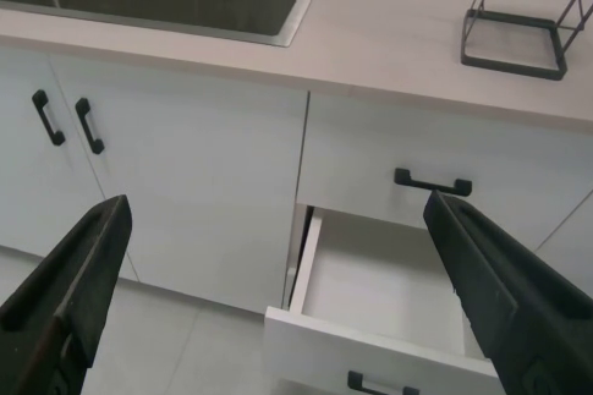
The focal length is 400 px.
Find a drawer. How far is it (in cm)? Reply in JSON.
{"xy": [533, 169], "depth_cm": 51.9}
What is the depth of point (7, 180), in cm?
87.4
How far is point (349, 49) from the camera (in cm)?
54.8
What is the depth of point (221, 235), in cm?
82.0
